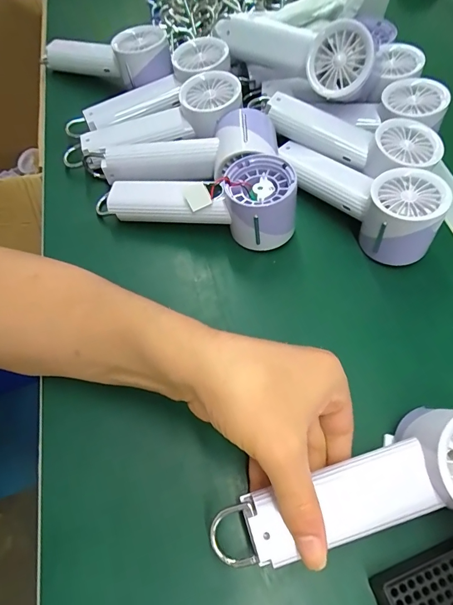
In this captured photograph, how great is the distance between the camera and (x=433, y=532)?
25.3 centimetres

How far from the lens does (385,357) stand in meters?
0.332

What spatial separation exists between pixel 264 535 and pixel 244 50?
481mm

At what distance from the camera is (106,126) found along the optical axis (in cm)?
39.6

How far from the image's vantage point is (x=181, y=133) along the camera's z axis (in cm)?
38.0

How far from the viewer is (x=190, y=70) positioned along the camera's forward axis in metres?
0.392

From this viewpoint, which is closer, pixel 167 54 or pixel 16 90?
pixel 167 54

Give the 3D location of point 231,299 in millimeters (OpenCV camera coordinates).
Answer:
(5, -2, 337)

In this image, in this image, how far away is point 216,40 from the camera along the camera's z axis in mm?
410

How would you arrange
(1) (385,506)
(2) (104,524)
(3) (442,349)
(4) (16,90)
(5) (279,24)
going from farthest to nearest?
1. (4) (16,90)
2. (5) (279,24)
3. (3) (442,349)
4. (2) (104,524)
5. (1) (385,506)

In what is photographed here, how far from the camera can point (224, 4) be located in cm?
46.2

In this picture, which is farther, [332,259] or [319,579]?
[332,259]

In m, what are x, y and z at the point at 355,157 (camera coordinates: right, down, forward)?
(0.127, -0.142, 0.367)

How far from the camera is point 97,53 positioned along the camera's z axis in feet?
1.542

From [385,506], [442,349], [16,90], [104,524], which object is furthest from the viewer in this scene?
[16,90]

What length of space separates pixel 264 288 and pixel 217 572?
0.711 ft

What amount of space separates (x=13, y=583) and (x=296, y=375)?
1.139 feet

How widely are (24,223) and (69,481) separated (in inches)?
11.66

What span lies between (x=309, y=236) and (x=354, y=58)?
6.74 inches

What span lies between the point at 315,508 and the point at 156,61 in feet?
1.457

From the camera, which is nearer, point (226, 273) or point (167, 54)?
point (226, 273)

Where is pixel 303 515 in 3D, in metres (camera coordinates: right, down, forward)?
(0.041, 0.113, 0.199)

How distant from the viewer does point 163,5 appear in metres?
0.497
